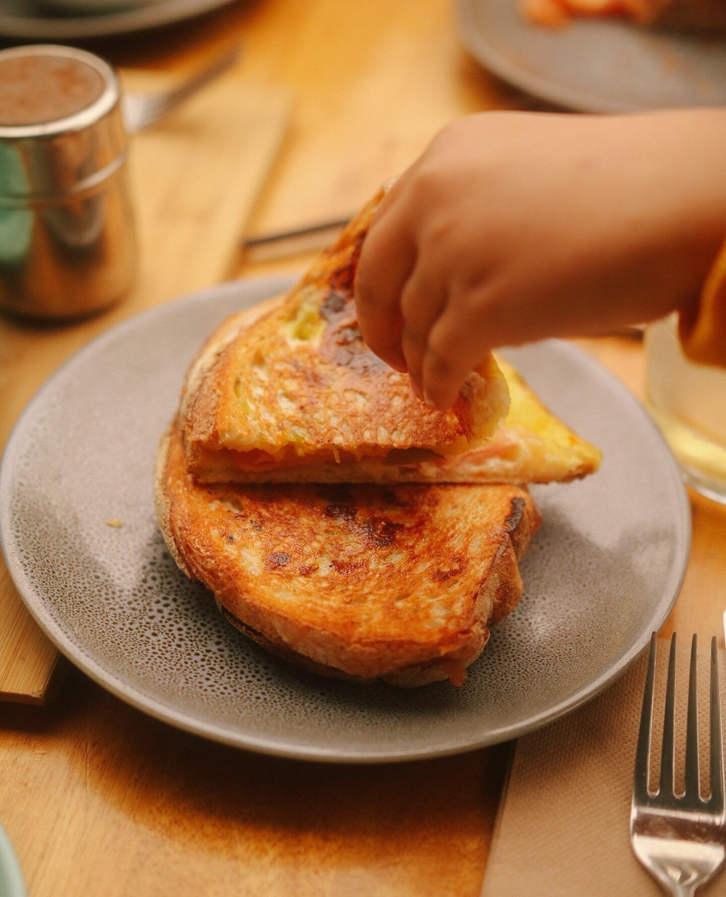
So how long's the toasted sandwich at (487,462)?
around 5.4 inches
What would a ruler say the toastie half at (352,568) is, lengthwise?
around 4.4 inches
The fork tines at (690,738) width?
around 0.9 inches
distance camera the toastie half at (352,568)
around 17.1 inches
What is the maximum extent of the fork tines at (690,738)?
around 1.9 inches
